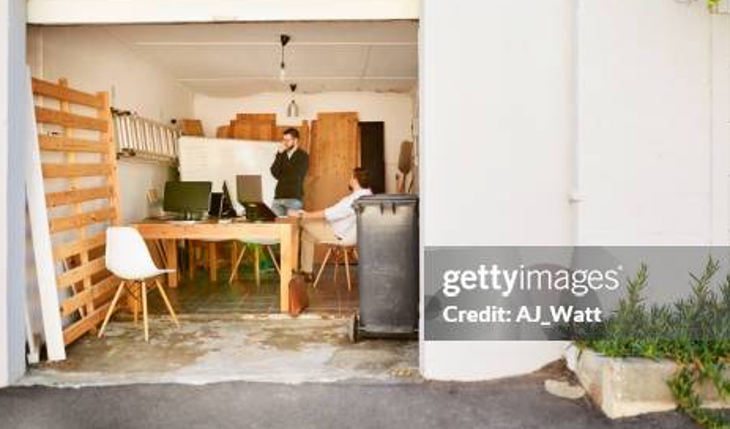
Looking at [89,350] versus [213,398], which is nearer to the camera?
[213,398]

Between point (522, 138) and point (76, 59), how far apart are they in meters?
4.39

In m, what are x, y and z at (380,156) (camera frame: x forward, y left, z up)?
(10.52, -0.26, 0.97)

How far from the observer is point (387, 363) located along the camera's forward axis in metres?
4.41

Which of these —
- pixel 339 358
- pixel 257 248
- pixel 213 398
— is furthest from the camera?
pixel 257 248

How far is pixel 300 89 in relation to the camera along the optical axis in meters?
10.4

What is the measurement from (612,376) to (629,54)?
2019 mm

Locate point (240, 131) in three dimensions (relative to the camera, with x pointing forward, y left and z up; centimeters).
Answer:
(1040, 211, 140)

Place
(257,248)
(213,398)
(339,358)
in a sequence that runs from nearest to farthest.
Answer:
(213,398), (339,358), (257,248)

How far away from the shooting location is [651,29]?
405 cm

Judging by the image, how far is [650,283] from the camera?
13.6 feet

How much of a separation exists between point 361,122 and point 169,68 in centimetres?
339

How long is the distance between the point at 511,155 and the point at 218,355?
2535mm

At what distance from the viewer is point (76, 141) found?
5.09 m

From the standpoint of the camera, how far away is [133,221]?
289 inches

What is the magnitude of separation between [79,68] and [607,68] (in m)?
4.85

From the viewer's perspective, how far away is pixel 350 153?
34.2ft

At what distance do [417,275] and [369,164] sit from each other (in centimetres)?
573

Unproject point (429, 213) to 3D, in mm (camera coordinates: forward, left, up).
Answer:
(4059, -416, 6)

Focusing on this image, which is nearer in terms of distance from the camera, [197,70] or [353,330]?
[353,330]

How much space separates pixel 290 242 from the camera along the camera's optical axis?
20.5 ft

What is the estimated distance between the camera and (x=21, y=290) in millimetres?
4049

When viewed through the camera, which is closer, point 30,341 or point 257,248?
point 30,341
